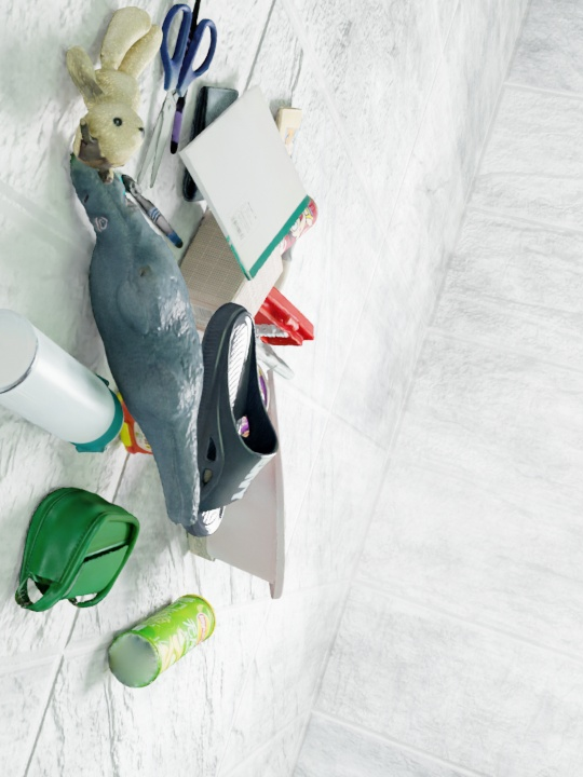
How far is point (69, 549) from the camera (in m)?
0.95
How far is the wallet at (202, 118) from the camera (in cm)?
106.9
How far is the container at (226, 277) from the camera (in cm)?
111.9
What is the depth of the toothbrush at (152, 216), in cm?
98.9
